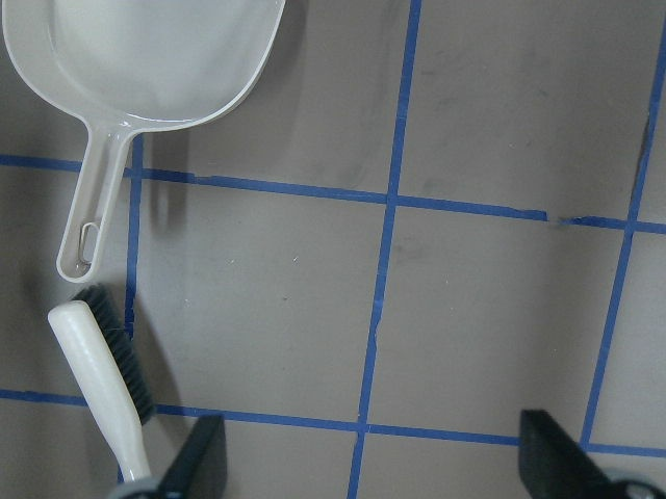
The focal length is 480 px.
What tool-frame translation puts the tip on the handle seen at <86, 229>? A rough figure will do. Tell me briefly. Move 212 mm left, 53 mm up and 232 mm forward.
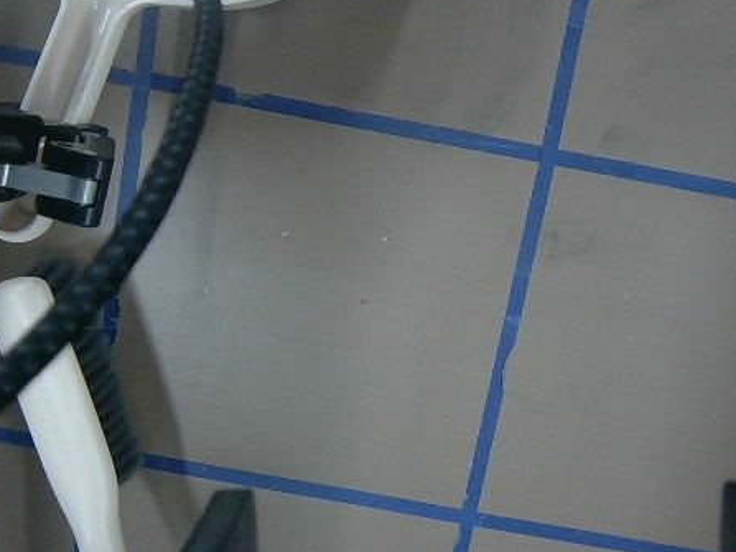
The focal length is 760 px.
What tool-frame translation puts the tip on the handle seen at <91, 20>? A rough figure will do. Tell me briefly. Move 182 mm left, 141 mm up and 234 mm forward.
